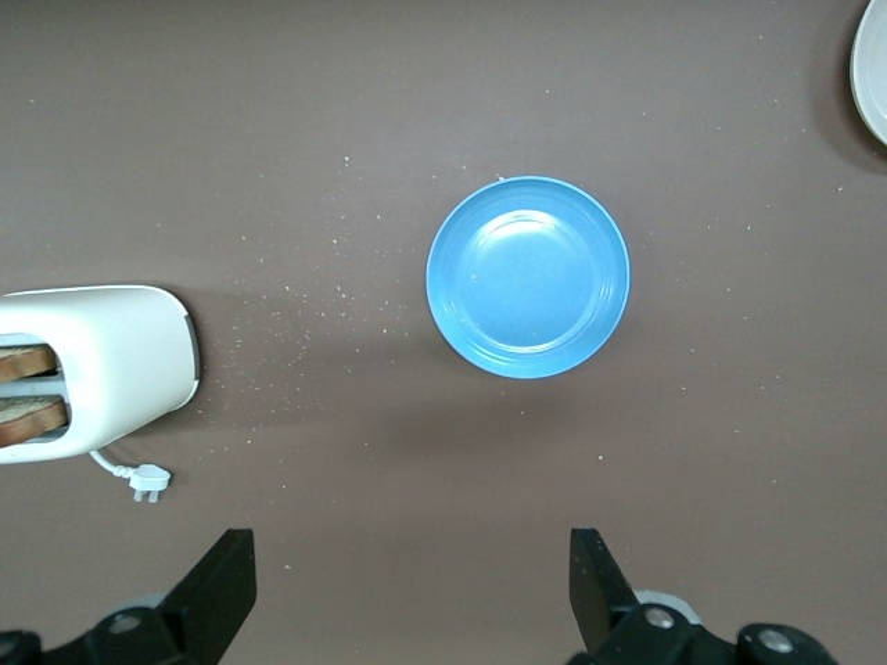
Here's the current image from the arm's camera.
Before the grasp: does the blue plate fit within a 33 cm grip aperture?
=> Yes
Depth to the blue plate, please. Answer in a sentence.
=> It's about 54.3 cm away.
